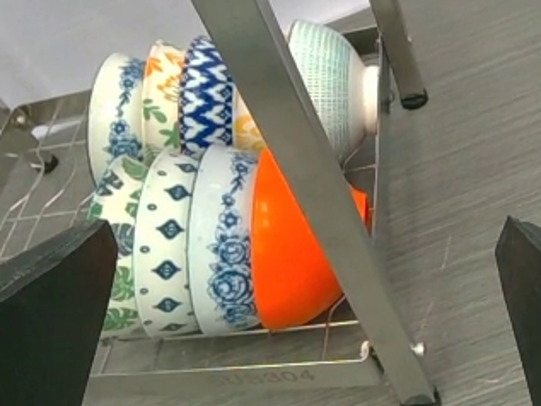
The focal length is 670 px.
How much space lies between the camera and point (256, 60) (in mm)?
210

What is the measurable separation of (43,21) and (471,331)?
50.6cm

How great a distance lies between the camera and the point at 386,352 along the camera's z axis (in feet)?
1.131

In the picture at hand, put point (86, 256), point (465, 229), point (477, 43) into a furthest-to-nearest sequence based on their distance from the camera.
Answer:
point (477, 43), point (465, 229), point (86, 256)

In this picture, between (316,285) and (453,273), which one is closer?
(316,285)

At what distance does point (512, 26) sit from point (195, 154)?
12.21 inches

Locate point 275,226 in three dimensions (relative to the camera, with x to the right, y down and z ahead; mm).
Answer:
(3, 12, 351)

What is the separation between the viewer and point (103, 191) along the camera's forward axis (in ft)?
1.318

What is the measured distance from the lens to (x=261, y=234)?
0.352 metres

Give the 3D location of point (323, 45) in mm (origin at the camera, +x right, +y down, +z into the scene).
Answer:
(35, -102, 427)

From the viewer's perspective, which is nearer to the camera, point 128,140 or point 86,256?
point 86,256

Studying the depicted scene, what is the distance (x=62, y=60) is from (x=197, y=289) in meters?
0.428

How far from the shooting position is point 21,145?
70.0 centimetres

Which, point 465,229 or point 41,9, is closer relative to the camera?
point 465,229

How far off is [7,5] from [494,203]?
1.616ft

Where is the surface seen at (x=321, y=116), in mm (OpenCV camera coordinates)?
(33, -55, 423)

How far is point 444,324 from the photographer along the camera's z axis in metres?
0.420

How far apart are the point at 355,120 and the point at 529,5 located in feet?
0.827

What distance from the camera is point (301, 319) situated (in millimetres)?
377

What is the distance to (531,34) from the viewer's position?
54.9cm

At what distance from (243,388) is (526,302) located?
281 mm

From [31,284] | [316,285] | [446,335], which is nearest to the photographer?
[31,284]

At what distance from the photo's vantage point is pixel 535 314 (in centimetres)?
12.5
